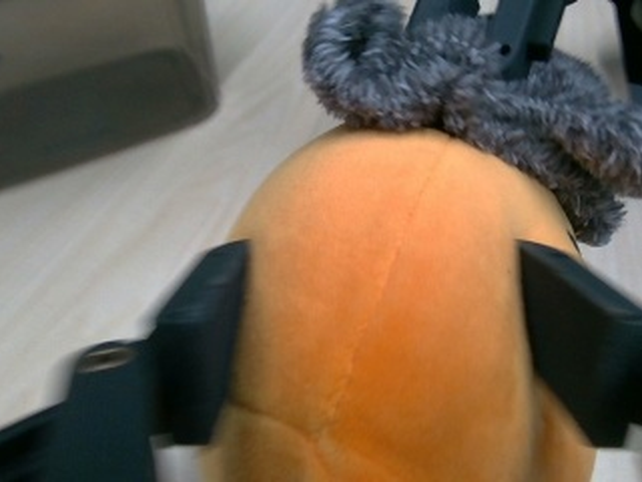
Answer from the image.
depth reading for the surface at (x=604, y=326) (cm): 6.2
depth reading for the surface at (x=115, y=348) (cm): 6.4
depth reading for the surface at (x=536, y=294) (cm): 7.9
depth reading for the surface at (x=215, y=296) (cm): 7.1
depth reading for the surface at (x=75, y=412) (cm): 5.3
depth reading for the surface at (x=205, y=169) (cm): 27.0
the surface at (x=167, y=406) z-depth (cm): 6.7
